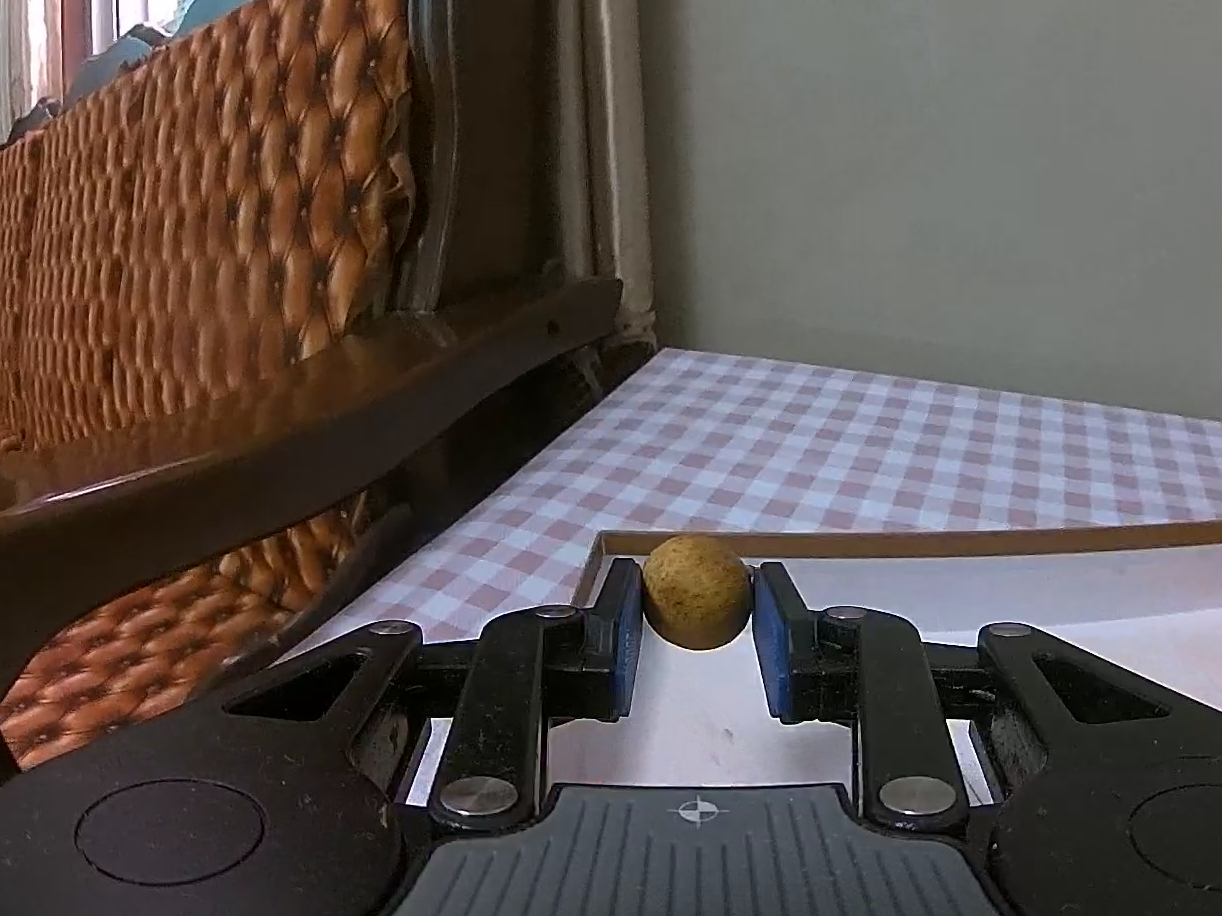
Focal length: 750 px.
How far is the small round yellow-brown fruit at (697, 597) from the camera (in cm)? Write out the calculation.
Actual size ≈ 2.2 cm
Edge pixels: (697, 535), (697, 649)
Size in the image = 649 - 535 = 114 px
Depth = focal length * actual size / size in the image = 750 * 2.2 / 114 = 14.5 cm
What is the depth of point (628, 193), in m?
0.556
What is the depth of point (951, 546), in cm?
25.5
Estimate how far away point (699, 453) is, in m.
0.423
